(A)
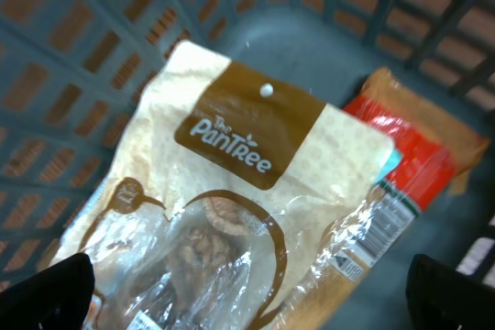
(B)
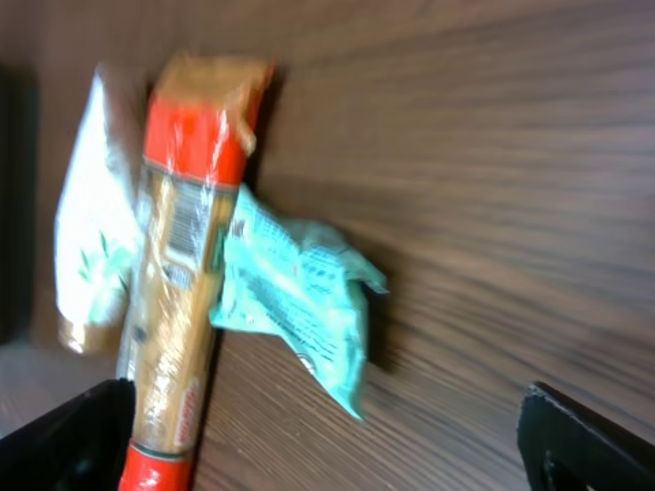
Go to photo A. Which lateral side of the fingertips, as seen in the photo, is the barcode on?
Right.
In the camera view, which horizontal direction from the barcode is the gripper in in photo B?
Right.
